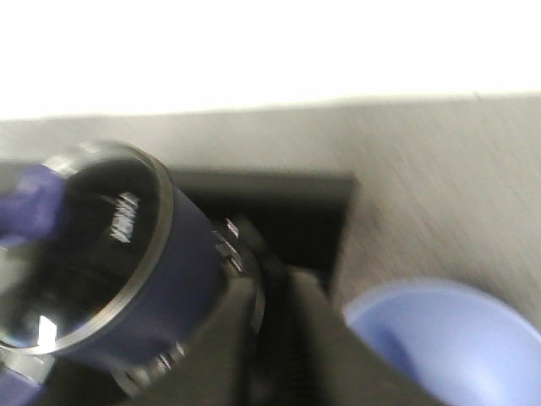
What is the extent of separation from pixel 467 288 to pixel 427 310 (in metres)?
0.075

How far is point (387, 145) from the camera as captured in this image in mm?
451

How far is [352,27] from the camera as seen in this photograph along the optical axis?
422 mm

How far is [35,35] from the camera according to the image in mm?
554

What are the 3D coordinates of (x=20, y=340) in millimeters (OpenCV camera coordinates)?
(-171, 99, 282)

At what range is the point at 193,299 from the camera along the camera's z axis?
313mm

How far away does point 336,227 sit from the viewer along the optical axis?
1.356 feet

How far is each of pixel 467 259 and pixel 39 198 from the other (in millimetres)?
335

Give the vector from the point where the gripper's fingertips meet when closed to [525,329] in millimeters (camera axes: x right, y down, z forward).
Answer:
(146, 47, 126)

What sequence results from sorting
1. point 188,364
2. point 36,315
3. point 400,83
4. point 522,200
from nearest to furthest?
point 188,364 → point 36,315 → point 522,200 → point 400,83

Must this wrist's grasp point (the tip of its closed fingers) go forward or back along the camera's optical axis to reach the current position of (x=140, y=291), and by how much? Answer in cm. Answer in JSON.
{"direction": "forward", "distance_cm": 15.7}

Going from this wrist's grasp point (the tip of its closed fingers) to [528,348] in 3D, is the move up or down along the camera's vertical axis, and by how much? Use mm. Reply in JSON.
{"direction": "down", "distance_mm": 58}

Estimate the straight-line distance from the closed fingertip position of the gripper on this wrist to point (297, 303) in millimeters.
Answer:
23

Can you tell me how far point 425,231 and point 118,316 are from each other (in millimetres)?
266

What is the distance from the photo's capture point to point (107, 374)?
0.409 meters

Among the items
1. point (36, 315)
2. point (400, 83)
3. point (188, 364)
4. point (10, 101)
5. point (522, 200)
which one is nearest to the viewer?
point (188, 364)

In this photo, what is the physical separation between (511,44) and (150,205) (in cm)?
35.9

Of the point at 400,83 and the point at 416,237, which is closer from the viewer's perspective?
the point at 416,237

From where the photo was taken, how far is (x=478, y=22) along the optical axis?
0.383m

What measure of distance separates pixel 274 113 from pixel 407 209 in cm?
23.5

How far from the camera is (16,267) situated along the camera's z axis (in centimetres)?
30.2

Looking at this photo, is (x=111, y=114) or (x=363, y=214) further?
(x=111, y=114)

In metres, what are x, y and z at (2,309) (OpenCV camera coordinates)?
(-0.194, 0.083, 0.298)

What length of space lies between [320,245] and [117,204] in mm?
193

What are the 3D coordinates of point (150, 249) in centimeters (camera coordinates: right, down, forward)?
(-8.6, 3.9, 28.7)

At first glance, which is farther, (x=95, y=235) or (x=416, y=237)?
(x=416, y=237)

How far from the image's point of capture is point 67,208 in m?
0.300
